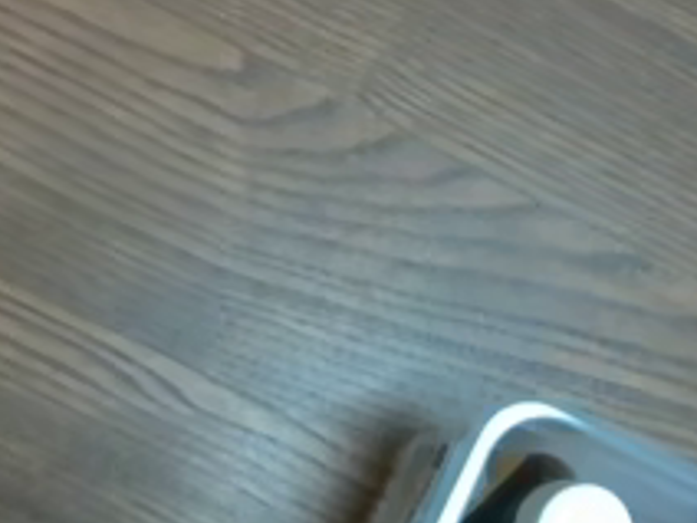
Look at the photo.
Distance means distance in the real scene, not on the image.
[INFO] direct distance the spot at pixel [524, 297]–the spot at pixel [465, 373]: 4.0 centimeters
[INFO] straight-line distance the spot at pixel [491, 297] to the spot at pixel [688, 215]: 9.2 centimeters
[INFO] the spot at pixel [685, 67] → the spot at pixel [629, 192] length: 5.9 centimeters
